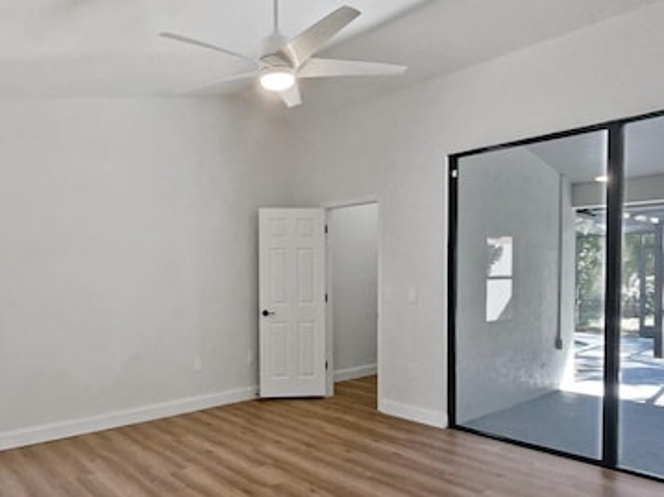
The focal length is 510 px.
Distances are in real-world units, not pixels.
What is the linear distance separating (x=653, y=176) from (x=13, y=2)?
4.61 metres

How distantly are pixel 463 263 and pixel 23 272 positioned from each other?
12.4 ft

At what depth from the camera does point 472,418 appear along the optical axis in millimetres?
4659

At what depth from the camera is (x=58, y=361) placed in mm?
4094

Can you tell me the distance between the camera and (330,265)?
5.84m

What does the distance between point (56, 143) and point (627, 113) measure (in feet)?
14.1

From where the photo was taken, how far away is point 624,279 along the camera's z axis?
3.91 meters

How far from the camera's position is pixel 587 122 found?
3.97 m

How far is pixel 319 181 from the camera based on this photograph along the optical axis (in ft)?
19.1

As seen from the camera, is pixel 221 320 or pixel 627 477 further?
pixel 221 320

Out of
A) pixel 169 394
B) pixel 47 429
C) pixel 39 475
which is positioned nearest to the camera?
pixel 39 475

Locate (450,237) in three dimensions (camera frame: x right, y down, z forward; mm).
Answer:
(980, -70, 4686)

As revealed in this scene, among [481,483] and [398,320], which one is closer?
[481,483]

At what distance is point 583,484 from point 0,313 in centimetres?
442

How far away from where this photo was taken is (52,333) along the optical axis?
4079mm

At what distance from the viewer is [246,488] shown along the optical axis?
3.14 m

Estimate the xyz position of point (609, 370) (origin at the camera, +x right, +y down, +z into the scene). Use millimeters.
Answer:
(1891, 878, 3836)

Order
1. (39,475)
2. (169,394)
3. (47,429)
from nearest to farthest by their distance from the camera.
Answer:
1. (39,475)
2. (47,429)
3. (169,394)

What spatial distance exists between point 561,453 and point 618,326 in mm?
1022

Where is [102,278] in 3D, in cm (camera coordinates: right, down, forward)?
(-211, 28, 442)

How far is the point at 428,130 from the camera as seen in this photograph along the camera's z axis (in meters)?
4.84

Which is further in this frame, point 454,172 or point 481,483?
point 454,172

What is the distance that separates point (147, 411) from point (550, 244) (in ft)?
13.1
